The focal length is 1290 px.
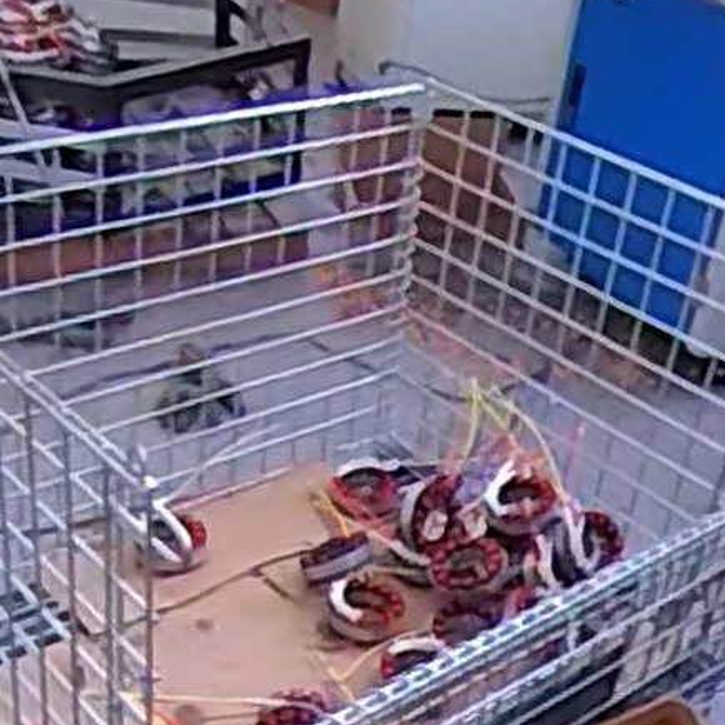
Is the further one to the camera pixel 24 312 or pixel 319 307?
pixel 319 307

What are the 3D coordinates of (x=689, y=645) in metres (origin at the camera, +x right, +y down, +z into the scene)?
(0.340, 0.294, 1.322)

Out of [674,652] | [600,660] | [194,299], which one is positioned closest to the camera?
[600,660]

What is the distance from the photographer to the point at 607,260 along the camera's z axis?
4.767ft

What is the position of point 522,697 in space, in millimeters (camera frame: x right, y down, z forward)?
(142, 296, 1123)

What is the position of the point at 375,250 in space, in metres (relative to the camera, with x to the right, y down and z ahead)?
(0.018, -0.145, 1.699)

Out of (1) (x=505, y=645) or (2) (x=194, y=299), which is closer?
(1) (x=505, y=645)

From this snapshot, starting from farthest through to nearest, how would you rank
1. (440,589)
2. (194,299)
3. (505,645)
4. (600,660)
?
(194,299) → (440,589) → (600,660) → (505,645)

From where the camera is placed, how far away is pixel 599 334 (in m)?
1.495

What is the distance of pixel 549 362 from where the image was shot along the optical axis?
1.614 metres

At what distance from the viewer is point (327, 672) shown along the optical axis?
136.9 centimetres

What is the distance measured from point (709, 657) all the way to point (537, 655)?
322mm

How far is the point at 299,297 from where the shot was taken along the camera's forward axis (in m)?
1.708

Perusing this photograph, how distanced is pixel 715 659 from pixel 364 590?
391mm

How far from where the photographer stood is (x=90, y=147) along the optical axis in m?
2.173

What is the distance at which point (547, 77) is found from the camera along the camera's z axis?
9.099ft

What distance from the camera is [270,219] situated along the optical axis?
1.709 m

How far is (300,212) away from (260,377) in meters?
0.222

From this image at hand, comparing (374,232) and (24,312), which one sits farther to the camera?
(374,232)

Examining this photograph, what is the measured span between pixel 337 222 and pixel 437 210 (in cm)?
13.9

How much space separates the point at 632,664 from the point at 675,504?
0.247 m

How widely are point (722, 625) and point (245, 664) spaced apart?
509 millimetres

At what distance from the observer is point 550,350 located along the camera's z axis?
1597mm
